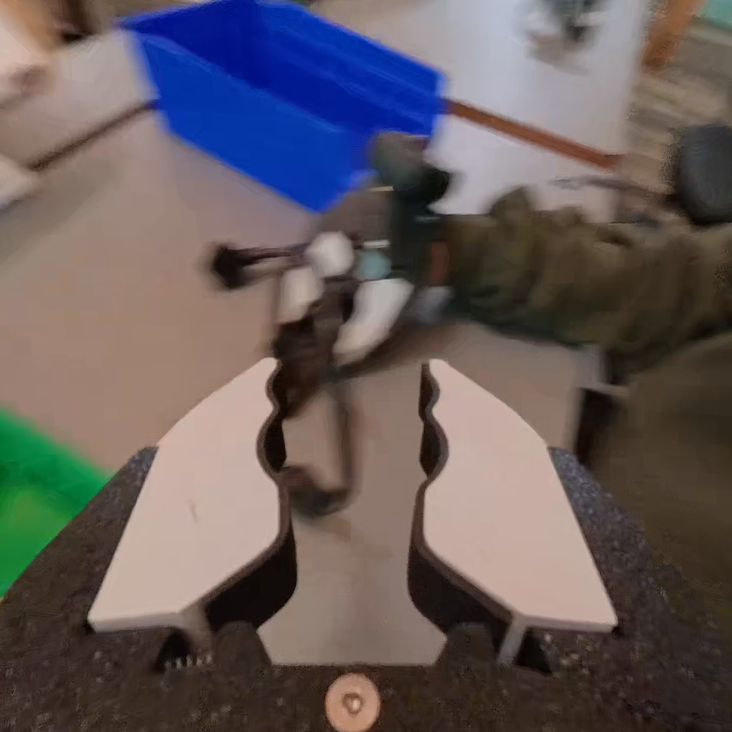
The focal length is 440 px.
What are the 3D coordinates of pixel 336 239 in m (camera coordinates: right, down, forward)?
(-0.023, -0.095, 0.352)

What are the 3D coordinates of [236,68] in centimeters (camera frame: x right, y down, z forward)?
(-17.3, -39.0, 62.1)

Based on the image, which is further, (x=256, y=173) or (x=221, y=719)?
(x=256, y=173)

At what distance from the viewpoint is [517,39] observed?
36.80 inches

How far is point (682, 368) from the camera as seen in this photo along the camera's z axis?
35.8 cm

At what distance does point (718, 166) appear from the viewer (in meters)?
1.21

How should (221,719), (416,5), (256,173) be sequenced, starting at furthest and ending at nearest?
(416,5), (256,173), (221,719)

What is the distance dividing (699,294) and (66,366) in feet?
1.70

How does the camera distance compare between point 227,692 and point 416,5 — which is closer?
point 227,692

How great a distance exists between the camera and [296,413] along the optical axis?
1.133 feet

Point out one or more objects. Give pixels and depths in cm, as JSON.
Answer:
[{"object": "white cabinet", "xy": [536, 62], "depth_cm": 87.1}, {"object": "pale tabletop", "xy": [69, 307], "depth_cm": 37.3}]

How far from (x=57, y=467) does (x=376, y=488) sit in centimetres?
19.6

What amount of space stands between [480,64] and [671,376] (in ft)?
2.31

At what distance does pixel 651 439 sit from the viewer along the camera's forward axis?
0.34 m

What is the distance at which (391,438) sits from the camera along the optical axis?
34.5 centimetres

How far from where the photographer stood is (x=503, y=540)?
0.07 m

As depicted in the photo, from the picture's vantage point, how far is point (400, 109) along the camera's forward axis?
1.910 ft

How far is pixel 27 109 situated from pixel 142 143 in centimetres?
14.4
